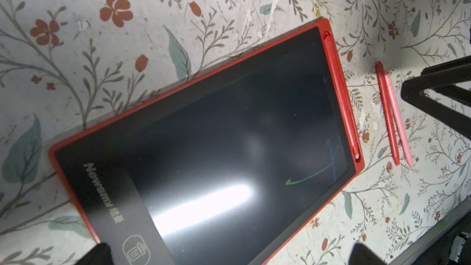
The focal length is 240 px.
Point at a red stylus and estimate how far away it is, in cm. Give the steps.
Position in the image: (379, 66)
Opposite edges: (379, 61), (398, 165)
Apparent size = √((398 − 379)² + (165 − 61)²) = 106 px
Physical size ≈ 11.4 cm
Distance = focal length × physical size / apparent size = 240 × 11.4 / 106 = 25.8 cm
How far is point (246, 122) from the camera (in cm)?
17.6
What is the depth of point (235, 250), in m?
0.177
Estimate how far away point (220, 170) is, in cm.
16.9
